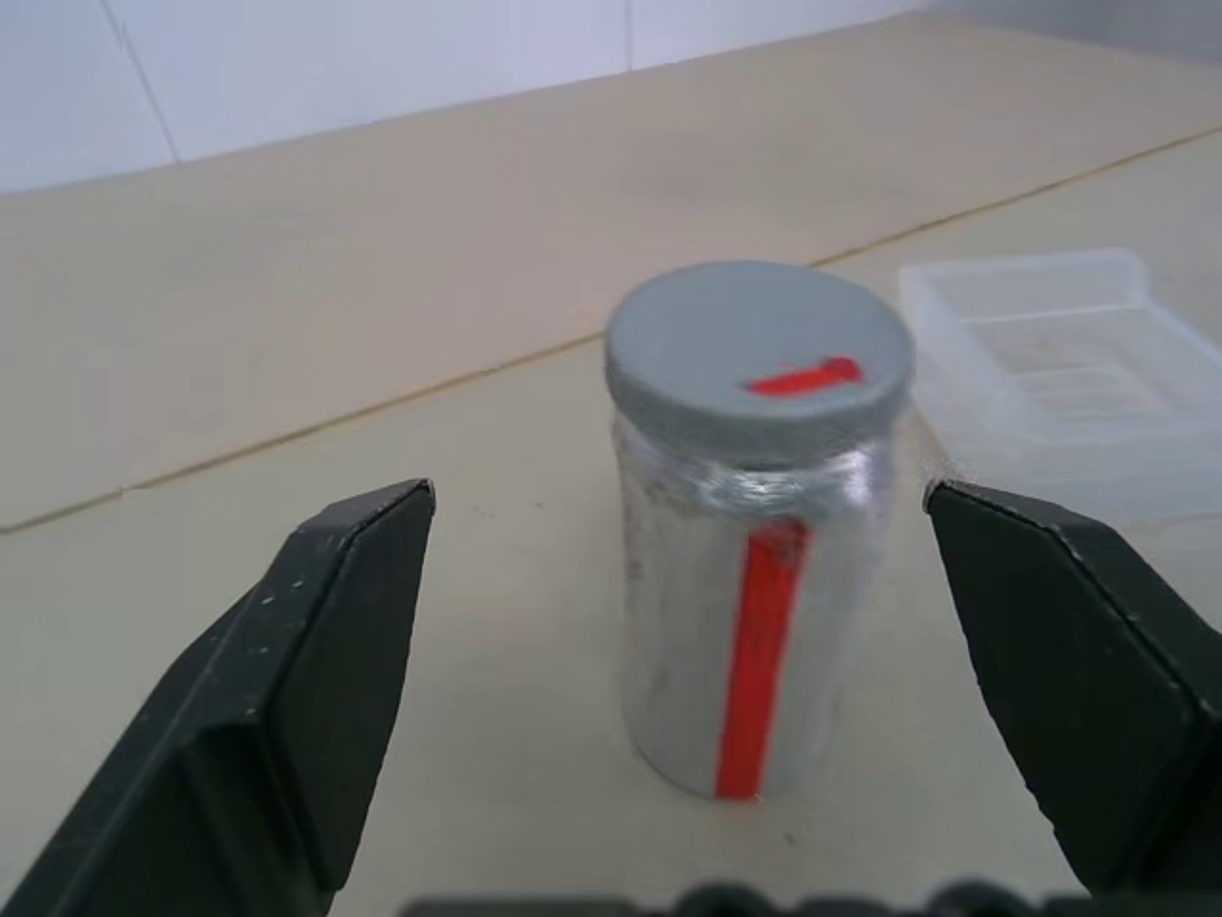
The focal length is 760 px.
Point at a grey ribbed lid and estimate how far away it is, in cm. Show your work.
Location: (707, 333)
Edge pixels: (606, 362), (911, 362)
Size in the image = 911 - 606 = 305 px
True size ≈ 5.0 cm
Depth = focal length * true size / size in the image = 760 * 5.0 / 305 = 12.5 cm
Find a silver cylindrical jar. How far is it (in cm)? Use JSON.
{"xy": [757, 373], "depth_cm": 11.7}
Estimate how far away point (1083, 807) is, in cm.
7.1
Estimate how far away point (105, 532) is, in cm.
25.1
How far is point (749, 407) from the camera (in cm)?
11.5
